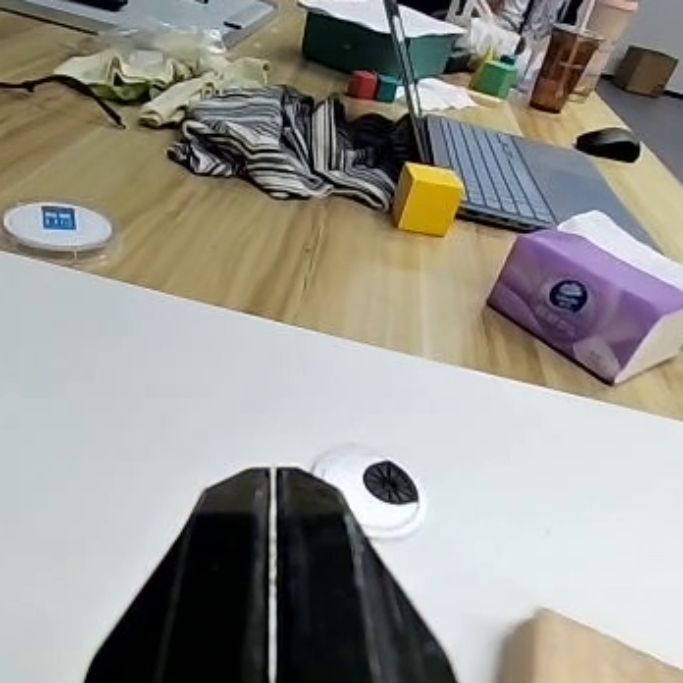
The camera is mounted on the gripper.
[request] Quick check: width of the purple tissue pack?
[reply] ~8.9 centimetres
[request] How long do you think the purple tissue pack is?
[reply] ~13.7 centimetres
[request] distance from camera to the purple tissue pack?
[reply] ~39.9 centimetres
